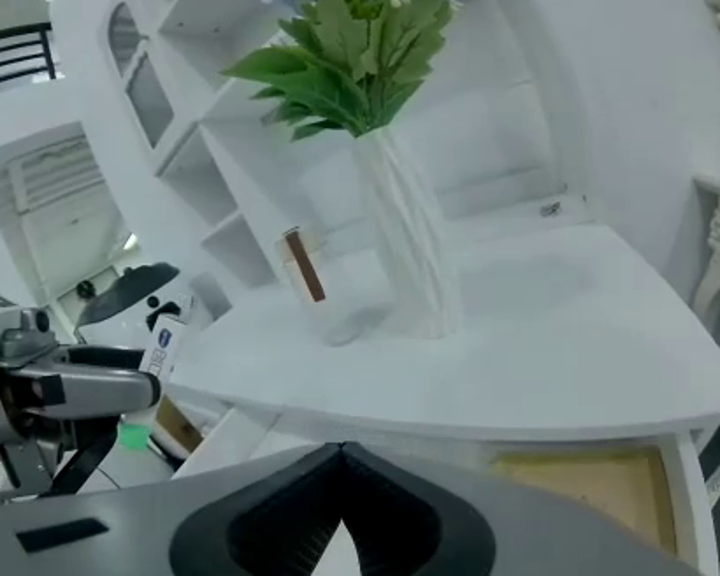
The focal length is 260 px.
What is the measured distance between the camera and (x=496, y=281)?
328mm

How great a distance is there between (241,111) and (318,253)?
0.618m

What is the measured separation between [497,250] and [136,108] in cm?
106.5

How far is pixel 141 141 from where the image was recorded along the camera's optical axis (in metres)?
0.648

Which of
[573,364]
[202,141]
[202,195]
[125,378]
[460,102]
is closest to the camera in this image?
[125,378]

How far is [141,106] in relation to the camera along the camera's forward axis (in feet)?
1.913

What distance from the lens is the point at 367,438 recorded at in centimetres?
33.6

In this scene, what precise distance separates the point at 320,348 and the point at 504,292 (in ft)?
0.829

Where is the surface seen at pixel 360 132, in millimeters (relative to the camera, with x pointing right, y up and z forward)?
(2, 139, 221)

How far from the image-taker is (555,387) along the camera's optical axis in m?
0.164

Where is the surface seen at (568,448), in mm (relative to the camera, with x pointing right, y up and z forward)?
(190, -140, 180)

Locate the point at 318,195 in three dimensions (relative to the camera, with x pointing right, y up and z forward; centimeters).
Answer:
(-12.9, 29.3, 81.6)

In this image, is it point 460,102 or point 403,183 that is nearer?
point 403,183

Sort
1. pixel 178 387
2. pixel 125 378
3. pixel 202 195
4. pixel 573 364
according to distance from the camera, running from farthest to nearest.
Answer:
pixel 202 195 > pixel 178 387 > pixel 573 364 > pixel 125 378

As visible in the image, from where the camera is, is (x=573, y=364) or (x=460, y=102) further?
(x=460, y=102)

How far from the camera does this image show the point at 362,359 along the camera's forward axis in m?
0.300

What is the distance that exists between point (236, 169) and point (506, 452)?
2.600ft

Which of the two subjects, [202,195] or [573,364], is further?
[202,195]

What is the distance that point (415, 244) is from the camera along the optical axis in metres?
0.228

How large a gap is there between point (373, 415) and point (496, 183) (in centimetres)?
62.7

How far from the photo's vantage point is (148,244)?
1386 millimetres

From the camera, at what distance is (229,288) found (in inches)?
33.65

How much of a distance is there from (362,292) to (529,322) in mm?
302
